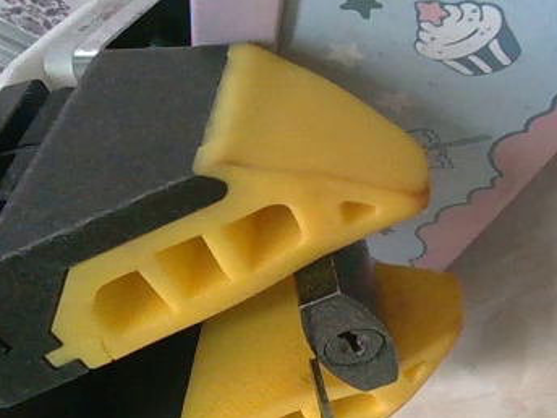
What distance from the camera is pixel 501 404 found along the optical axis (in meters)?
0.165

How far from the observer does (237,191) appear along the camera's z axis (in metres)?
0.084

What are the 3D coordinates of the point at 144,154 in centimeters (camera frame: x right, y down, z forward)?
(-1.8, -0.7, 9.0)

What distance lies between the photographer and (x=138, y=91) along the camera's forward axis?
105 millimetres

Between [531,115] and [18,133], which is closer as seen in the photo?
[531,115]

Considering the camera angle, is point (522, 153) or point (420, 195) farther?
point (522, 153)

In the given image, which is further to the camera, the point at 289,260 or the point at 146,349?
the point at 146,349

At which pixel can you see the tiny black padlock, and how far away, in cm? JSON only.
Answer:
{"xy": [350, 341], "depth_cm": 10.1}

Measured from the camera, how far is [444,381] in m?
0.189

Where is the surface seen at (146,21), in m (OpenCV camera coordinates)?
(-0.032, -0.046, 0.165)

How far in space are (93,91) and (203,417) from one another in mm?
60

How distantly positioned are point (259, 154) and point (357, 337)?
3.5cm

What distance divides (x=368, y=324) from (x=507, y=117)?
4.4 cm

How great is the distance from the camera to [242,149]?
0.086 metres

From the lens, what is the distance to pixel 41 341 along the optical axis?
93 millimetres

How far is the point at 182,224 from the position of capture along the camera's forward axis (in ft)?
0.281

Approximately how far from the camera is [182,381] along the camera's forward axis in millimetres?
125

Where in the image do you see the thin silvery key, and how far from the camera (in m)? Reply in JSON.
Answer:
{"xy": [326, 417], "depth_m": 0.104}
